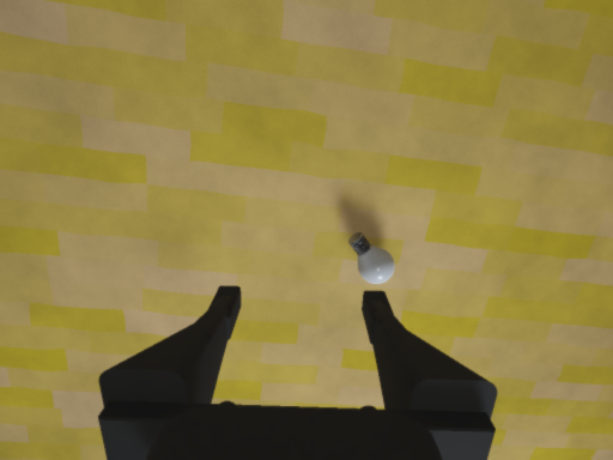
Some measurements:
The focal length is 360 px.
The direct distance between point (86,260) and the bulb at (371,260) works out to 8 inches.
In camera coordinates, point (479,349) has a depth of 12 inches.
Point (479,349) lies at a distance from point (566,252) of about 4 inches.
